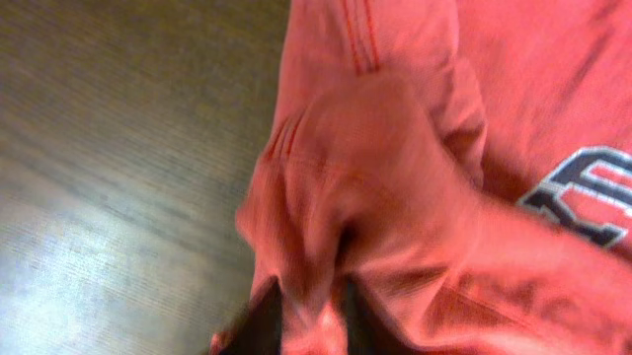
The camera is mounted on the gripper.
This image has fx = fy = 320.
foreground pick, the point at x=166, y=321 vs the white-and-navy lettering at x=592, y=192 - The white-and-navy lettering at x=592, y=192
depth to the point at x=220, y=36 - 11.9 centimeters
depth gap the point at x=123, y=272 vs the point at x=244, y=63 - 2.2 centimeters
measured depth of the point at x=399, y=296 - 11.8 centimeters
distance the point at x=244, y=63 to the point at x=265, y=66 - 0.8 centimeters
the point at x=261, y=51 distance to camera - 12.0 centimeters
